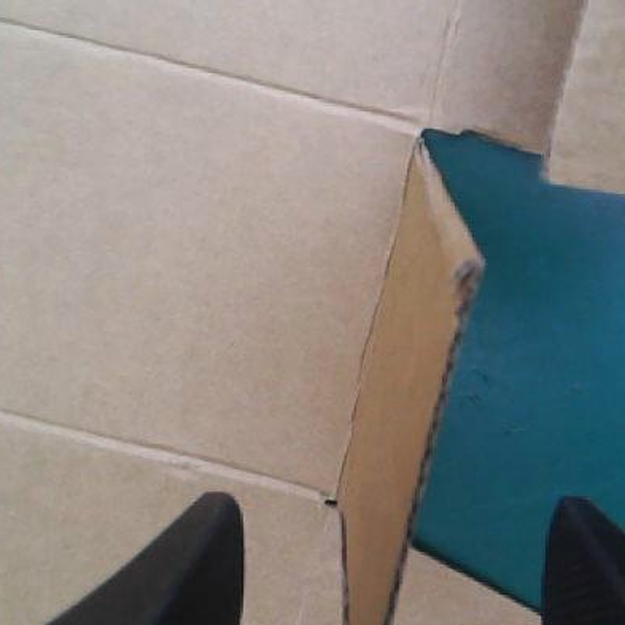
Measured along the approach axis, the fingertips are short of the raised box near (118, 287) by nine centimetres.
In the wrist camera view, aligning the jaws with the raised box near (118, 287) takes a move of seven centimetres left and two centimetres up.
